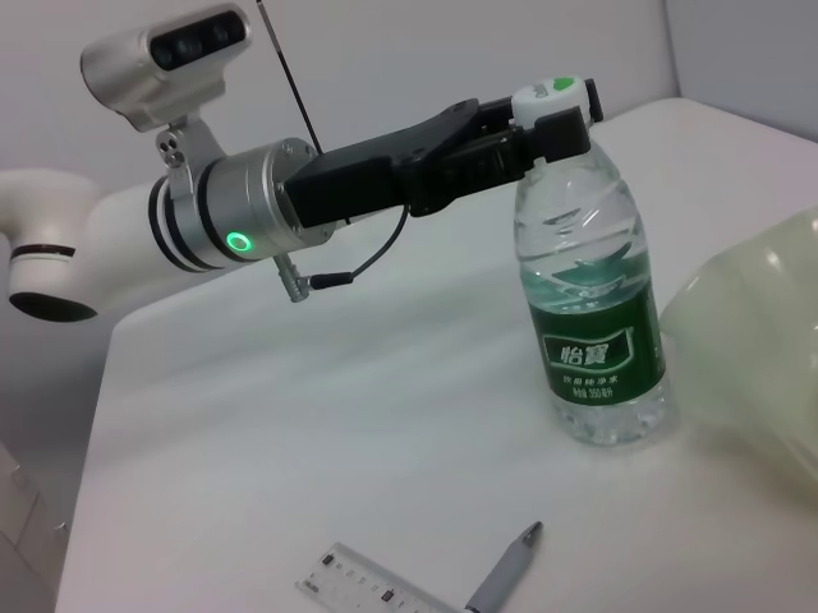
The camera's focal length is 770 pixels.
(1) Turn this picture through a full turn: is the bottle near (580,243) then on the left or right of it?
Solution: right
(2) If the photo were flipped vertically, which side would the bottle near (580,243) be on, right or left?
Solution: right
